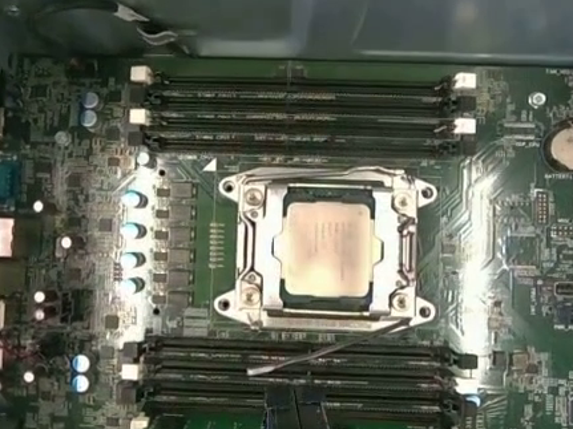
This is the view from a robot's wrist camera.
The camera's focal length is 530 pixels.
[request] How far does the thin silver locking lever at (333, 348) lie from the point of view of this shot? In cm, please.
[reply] The camera is 24.7 cm from the thin silver locking lever at (333, 348).
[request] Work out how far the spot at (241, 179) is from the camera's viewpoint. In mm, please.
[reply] 250 mm or so.
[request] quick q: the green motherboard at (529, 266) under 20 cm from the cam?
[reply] No
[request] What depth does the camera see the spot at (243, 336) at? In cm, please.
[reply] Roughly 24.8 cm from the viewpoint.
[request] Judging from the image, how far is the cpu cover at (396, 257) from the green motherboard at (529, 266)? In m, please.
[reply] approx 0.065 m
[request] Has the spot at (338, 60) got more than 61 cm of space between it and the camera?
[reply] No
